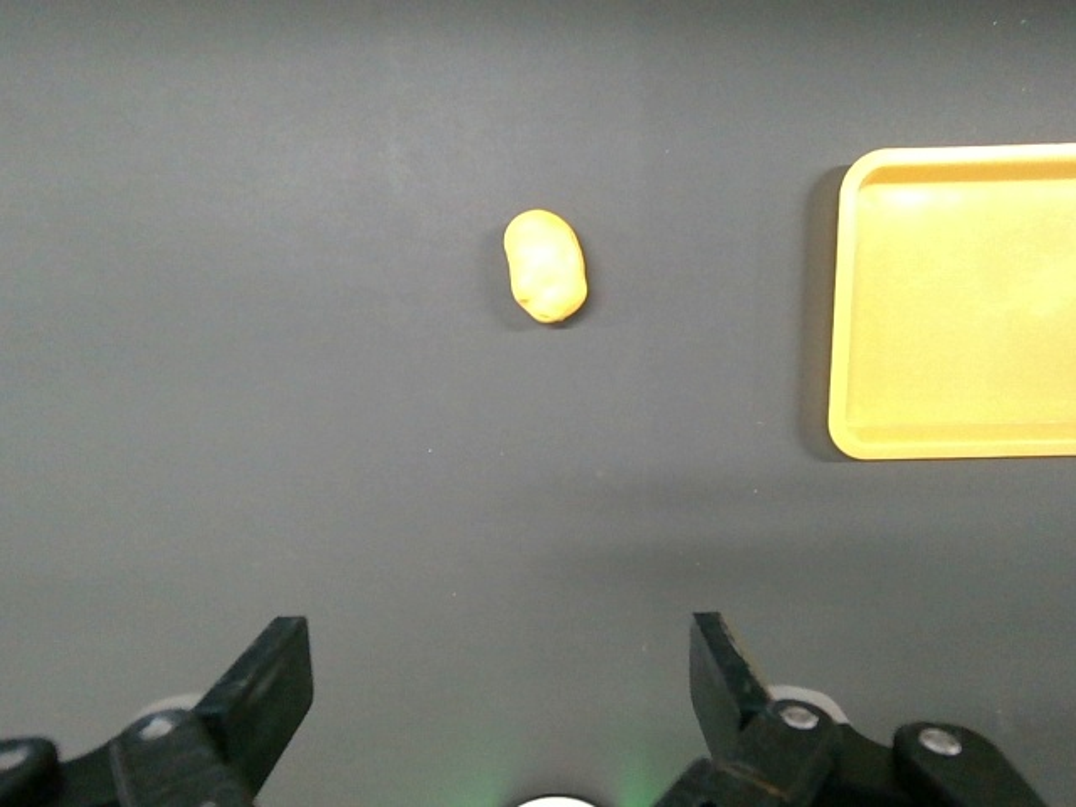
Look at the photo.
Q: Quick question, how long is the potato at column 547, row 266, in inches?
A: 3.8 in
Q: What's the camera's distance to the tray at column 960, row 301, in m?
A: 0.573 m
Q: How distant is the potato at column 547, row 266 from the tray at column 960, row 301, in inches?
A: 14.6 in
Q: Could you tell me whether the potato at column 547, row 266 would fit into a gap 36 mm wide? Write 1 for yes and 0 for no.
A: 0
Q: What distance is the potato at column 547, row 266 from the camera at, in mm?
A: 530 mm
